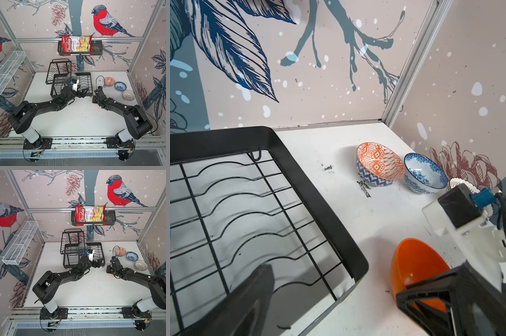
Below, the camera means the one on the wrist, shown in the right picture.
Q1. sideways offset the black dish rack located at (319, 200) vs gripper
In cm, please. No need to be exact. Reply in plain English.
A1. Laterally, the black dish rack located at (319, 200) lies away from the gripper tips by 6 centimetres to the left.

